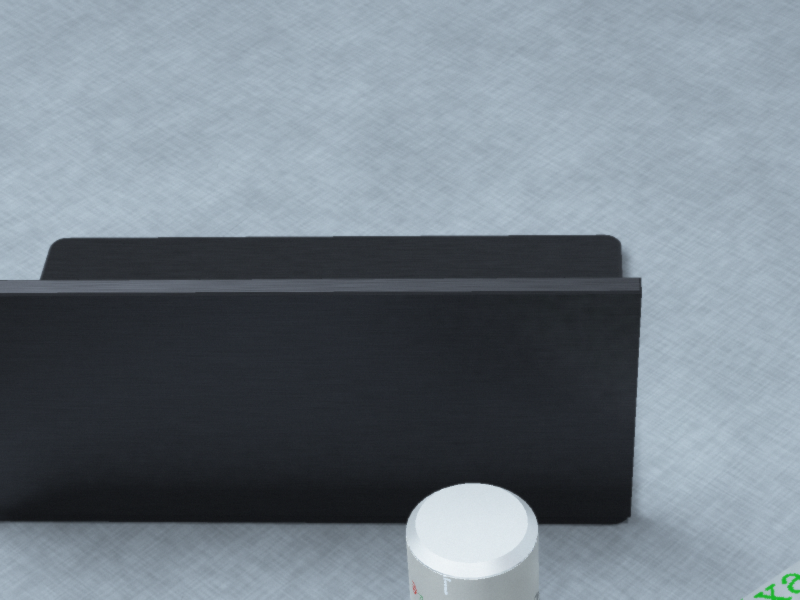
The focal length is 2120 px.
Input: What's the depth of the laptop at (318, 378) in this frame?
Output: Roughly 0.923 m.
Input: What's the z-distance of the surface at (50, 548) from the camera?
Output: Roughly 1.039 m.
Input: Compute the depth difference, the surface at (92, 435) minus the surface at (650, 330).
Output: Roughly -0.169 m.
